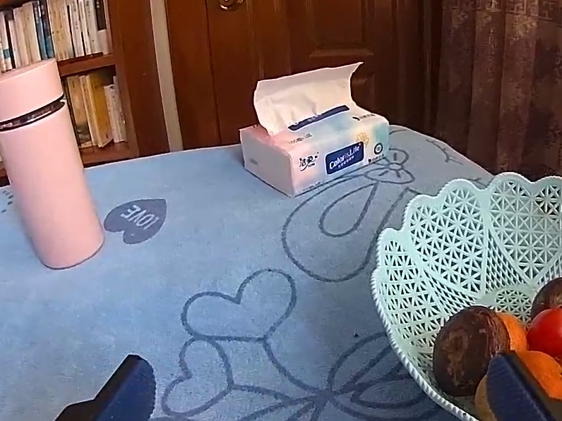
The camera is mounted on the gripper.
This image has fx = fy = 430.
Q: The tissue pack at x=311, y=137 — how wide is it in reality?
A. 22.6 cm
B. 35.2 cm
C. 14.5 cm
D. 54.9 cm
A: C.
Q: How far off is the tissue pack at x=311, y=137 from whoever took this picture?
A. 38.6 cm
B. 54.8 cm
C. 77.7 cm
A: A.
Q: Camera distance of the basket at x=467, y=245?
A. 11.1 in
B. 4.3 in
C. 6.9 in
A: A.
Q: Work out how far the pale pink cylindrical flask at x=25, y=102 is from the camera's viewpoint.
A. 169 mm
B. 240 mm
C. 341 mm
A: B.
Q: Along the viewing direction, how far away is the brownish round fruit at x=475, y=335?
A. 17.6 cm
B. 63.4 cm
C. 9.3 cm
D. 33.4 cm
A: A.
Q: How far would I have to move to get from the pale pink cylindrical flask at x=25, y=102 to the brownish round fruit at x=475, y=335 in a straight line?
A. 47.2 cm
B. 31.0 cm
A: B.
